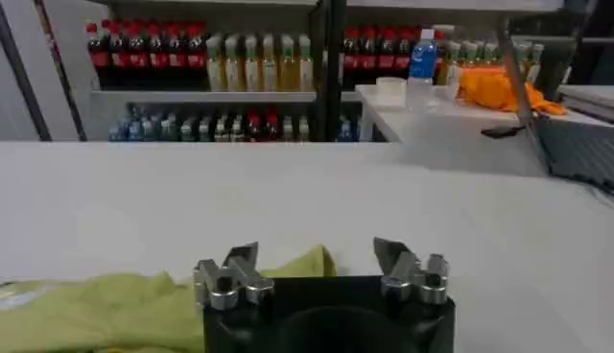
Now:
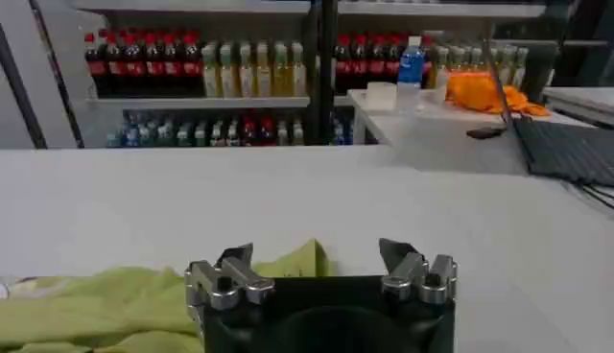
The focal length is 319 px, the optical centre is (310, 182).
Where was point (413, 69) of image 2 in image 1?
[424, 64]
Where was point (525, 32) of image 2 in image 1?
[540, 28]
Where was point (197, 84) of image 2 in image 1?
[201, 77]
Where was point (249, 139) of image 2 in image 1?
[254, 134]
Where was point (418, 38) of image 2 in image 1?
[431, 32]
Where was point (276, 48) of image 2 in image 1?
[283, 41]
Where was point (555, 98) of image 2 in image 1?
[572, 96]
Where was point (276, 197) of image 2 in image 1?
[281, 196]
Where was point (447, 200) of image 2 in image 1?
[463, 202]
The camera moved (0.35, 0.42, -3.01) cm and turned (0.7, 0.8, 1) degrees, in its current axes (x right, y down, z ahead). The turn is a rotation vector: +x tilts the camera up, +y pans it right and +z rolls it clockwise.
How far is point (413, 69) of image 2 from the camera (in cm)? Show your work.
Same point in image 1: (424, 64)
Lens distortion: small
Corrected for the turn = (424, 64) rotated by (-0.7, -0.8, -1) degrees = (416, 67)
Disparity in x = 416 − 413 = 3 px, too small to triangulate
Depth ≈ 84.3 cm
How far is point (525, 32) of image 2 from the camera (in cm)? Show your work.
Same point in image 1: (540, 28)
Lens distortion: small
Corrected for the turn = (540, 28) rotated by (-0.7, -0.8, -1) degrees = (529, 30)
Disparity in x = 529 − 525 = 4 px, too small to triangulate
Depth ≈ 144.7 cm
